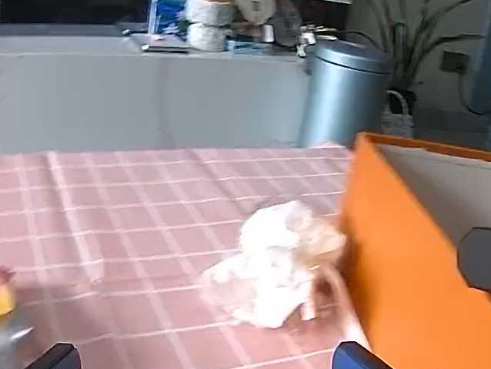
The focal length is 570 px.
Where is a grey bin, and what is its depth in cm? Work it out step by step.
Location: (346, 92)
Endpoints: (307, 91), (386, 99)
Size in pixels = sqrt((386 - 307)^2 + (99 - 91)^2) = 79 px
Real size: about 23.9 cm
Distance from the camera = focal length * real size / size in pixels = 570 * 23.9 / 79 = 172.4 cm
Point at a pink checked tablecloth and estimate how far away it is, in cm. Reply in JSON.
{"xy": [127, 227], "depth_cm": 50.4}
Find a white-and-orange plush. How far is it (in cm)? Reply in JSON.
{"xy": [281, 270], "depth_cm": 37.7}
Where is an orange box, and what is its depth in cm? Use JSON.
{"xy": [419, 296], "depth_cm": 32.2}
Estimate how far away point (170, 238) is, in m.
0.498
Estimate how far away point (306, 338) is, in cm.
39.5
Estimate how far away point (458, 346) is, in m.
0.273
